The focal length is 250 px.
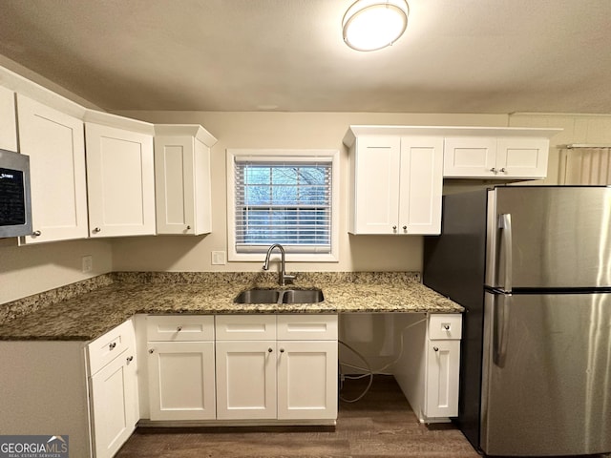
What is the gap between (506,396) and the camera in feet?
4.85

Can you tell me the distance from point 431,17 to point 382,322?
2207 mm

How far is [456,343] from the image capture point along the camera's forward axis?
1691 millimetres

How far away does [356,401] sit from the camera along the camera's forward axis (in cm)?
204

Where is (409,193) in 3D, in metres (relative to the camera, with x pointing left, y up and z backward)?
(-0.82, 0.28, -1.96)

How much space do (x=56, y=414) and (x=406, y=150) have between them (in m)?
2.67

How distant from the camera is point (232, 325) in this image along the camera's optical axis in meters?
1.66

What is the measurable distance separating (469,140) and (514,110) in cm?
73

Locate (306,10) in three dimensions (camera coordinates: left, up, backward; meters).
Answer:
(-0.01, 1.00, -1.13)

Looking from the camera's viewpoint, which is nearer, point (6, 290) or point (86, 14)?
point (86, 14)

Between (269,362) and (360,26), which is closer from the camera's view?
(360,26)

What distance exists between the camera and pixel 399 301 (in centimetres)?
174

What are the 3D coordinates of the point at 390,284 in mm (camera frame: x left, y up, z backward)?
(-768, -502, -2221)

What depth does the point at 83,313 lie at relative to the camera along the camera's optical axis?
152cm

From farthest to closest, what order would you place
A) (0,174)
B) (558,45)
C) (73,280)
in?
(73,280), (558,45), (0,174)

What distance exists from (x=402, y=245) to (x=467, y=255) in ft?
2.19

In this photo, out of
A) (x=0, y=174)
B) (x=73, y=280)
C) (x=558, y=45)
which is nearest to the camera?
(x=0, y=174)

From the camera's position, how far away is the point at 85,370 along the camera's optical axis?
126cm

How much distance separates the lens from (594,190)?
4.60 feet

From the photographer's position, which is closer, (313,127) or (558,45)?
(558,45)

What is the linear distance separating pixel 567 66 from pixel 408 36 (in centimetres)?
113

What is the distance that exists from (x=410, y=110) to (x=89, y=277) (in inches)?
120

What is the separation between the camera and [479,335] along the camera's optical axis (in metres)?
1.53
